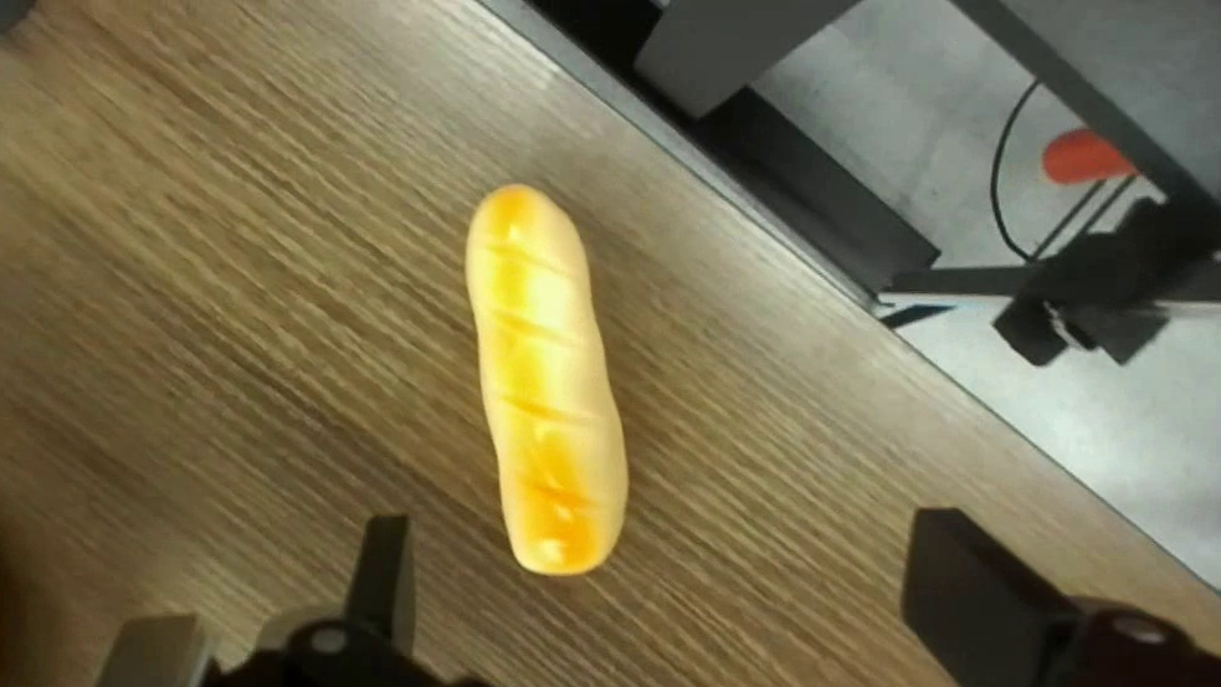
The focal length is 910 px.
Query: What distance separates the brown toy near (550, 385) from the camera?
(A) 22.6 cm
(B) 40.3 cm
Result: A
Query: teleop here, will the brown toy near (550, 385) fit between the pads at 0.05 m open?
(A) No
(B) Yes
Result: B
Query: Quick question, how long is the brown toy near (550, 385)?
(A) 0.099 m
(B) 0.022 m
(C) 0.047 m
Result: A
